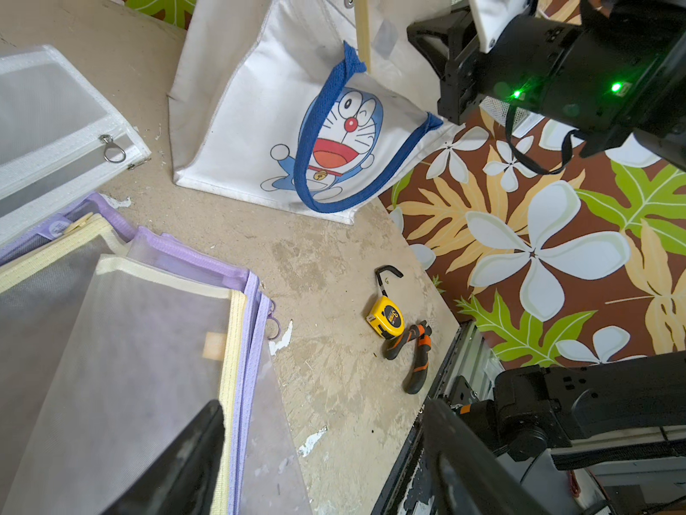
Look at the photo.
(1) what depth is the spot at pixel column 127, row 79 at
Solution: 0.342 meters
(2) The spot at pixel column 455, row 462 or the spot at pixel column 45, row 302, which one's closer?
Solution: the spot at pixel column 455, row 462
(3) how far away is the spot at pixel column 576, row 476 from the camera in this shot
Solution: 0.647 meters
(4) distance from camera to the spot at pixel column 573, row 406?
Solution: 0.334 meters
(5) Are the camera and the spot at pixel column 141, row 55 separated by more than 0.8 meters? Return a boolean.
Solution: false
(6) Find the distance between the spot at pixel column 576, row 476 and the spot at pixel column 127, row 79.
Solution: 1.045 meters
(7) Report the point-to-point distance between the spot at pixel column 455, row 462 and the spot at pixel column 347, row 232.
Solution: 0.454 meters
(8) Next, the distance between the spot at pixel column 45, row 302 and the spot at pixel column 573, row 406.
Solution: 0.501 meters
